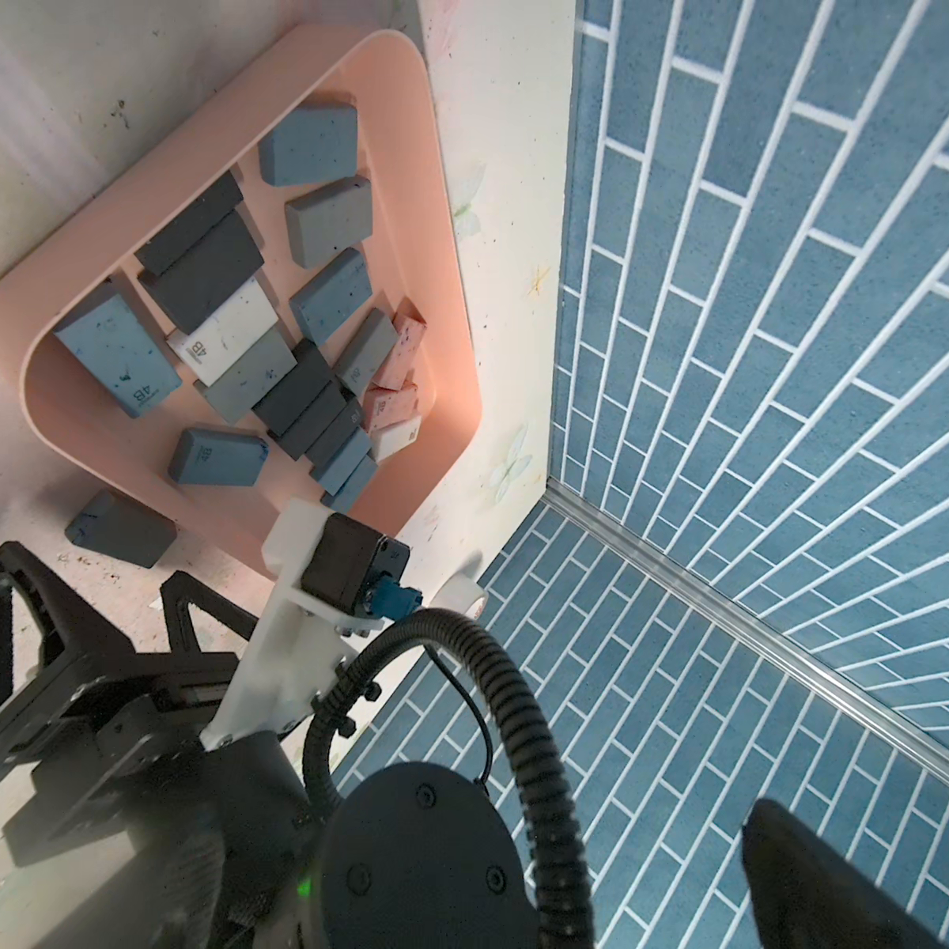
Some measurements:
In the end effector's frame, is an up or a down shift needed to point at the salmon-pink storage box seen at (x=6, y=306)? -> Up
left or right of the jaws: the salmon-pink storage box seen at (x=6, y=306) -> Left
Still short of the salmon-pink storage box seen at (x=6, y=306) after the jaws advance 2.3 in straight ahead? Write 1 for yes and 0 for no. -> 1
